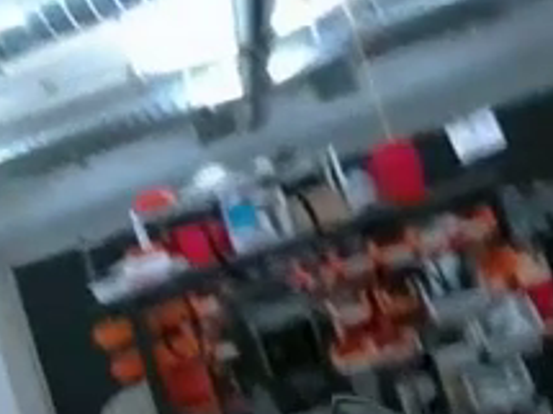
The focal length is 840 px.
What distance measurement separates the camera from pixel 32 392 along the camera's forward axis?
183.23 inches

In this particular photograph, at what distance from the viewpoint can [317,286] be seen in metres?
2.50

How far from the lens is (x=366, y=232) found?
2.46 m

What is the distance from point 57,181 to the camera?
4.86 meters

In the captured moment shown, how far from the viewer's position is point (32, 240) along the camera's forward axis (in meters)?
4.77

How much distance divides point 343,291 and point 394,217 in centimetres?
25.2

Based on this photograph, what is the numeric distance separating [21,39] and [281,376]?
358.9cm

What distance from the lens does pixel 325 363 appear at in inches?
25.25

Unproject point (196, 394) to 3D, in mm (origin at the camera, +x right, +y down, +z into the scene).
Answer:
(-262, 620, 2734)

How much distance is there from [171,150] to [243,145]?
421 millimetres

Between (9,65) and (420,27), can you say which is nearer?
(9,65)

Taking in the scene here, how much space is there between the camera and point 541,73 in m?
5.23

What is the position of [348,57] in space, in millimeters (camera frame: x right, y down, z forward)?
(381, -860, 5183)

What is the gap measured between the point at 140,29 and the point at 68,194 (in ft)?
3.79

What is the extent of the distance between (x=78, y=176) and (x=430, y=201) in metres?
2.90

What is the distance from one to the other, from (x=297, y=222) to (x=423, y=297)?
40.6 centimetres

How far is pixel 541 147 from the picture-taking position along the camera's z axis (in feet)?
16.28

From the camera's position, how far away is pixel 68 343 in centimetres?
440.3

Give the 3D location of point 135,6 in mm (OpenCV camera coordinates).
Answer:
(-683, -961, 4027)
